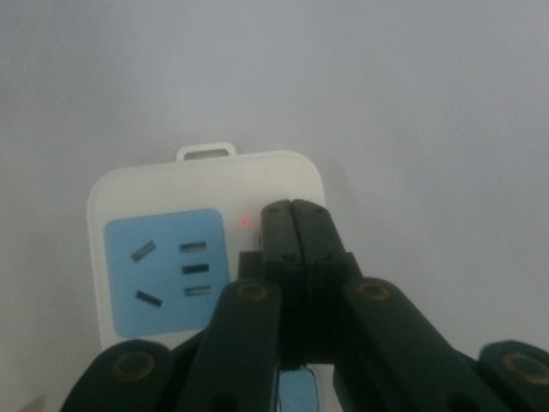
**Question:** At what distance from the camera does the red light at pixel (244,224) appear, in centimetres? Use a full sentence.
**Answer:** Seen from the camera, the red light at pixel (244,224) lies at a depth of 11.1cm.

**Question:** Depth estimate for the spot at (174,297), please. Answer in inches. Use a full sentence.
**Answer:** Looking through the camera, the spot at (174,297) is about 4.2in away.

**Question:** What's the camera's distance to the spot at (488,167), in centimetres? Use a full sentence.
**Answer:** From where the picture was taken, the spot at (488,167) is about 15.1cm away.

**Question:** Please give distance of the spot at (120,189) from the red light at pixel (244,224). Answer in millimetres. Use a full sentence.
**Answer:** Going straight from the spot at (120,189) to the red light at pixel (244,224) covers 38mm.

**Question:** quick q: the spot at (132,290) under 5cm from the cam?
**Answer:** no

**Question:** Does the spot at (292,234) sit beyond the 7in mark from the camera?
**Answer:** no

